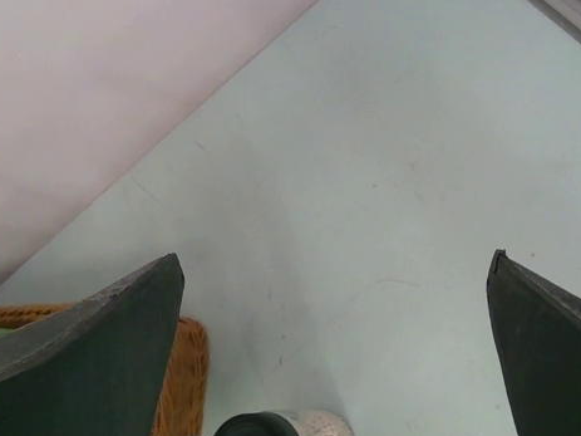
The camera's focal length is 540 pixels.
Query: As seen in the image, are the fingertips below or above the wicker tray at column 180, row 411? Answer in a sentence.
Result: The fingertips appear above the wicker tray at column 180, row 411 in the image.
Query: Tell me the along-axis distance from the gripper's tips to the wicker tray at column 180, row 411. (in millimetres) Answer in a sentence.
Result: The forward offset of the wicker tray at column 180, row 411 from the gripper's fingertips along the approach axis is 75 millimetres.
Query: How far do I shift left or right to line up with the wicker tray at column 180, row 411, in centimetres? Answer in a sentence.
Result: Taken left-right from the claw, the wicker tray at column 180, row 411 is located 13.3 centimetres to the left.
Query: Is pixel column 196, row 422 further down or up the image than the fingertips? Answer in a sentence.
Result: Pixel column 196, row 422 is further down in the image.
